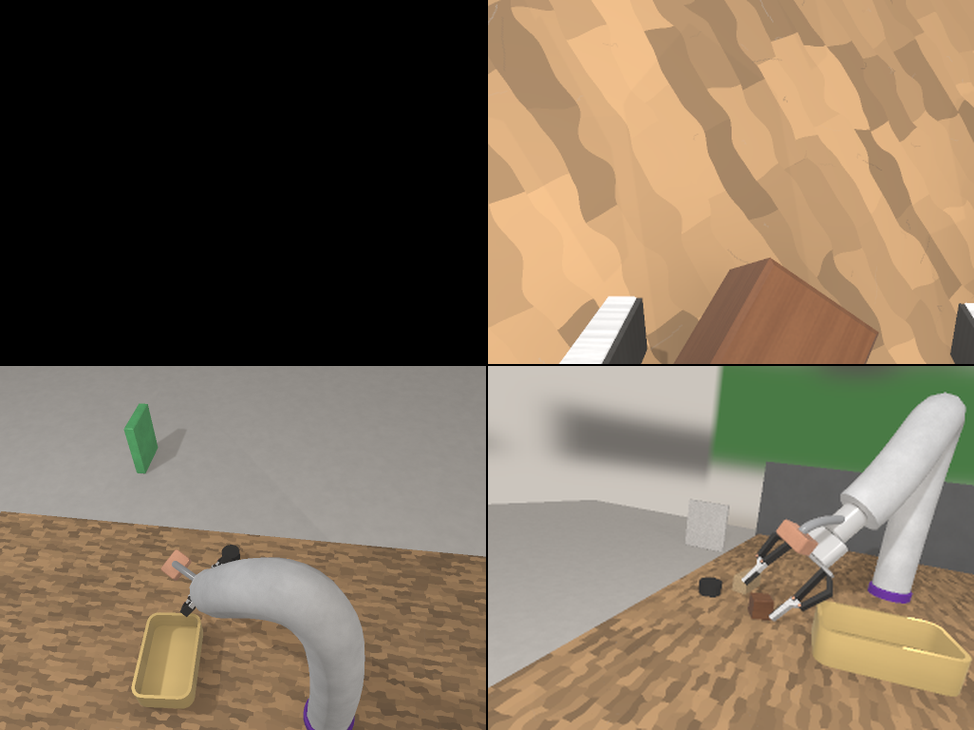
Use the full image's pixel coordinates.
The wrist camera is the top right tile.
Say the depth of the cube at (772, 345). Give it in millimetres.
The distance from the camera to the cube at (772, 345) is 102 millimetres.

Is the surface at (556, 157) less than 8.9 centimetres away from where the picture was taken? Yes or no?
no

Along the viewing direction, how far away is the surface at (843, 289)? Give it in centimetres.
The surface at (843, 289) lies at roughly 14.8 centimetres from the camera.

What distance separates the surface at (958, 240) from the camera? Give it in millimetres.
The surface at (958, 240) sits 167 millimetres from the camera.

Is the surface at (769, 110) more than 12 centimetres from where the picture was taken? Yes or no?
yes

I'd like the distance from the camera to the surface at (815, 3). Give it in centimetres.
The distance between the lens and the surface at (815, 3) is 17.5 centimetres.

